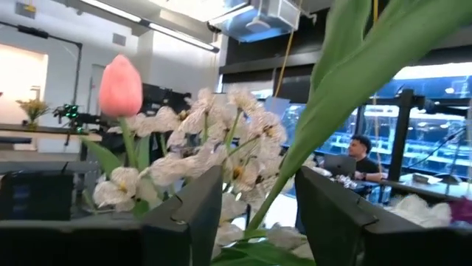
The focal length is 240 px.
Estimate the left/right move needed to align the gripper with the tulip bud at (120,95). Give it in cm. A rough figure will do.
Left: 11 centimeters
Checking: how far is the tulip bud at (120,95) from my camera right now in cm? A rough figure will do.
About 19 centimeters
